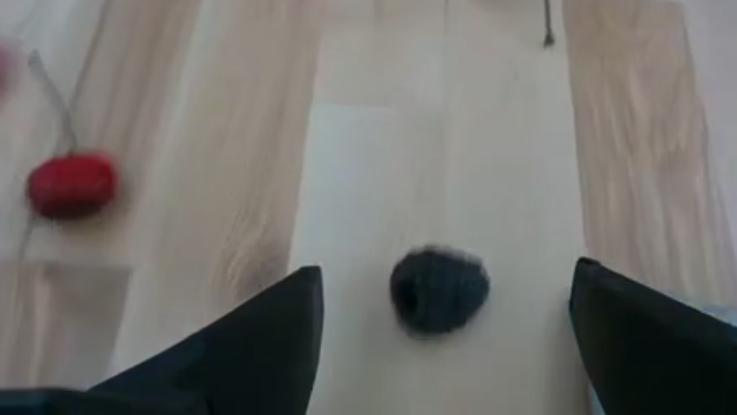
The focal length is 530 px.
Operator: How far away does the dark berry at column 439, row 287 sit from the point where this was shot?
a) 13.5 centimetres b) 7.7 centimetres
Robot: a
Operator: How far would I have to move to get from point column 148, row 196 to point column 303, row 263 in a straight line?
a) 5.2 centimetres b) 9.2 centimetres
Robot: a
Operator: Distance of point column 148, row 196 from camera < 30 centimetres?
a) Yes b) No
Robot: a
